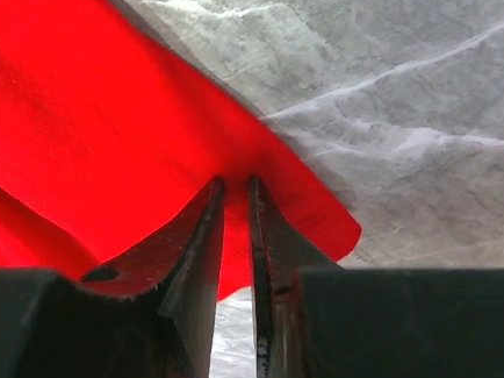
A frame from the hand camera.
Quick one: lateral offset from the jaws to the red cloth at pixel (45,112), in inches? Left 2.1 in
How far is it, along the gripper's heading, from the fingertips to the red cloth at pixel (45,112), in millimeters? Approx. 5 mm
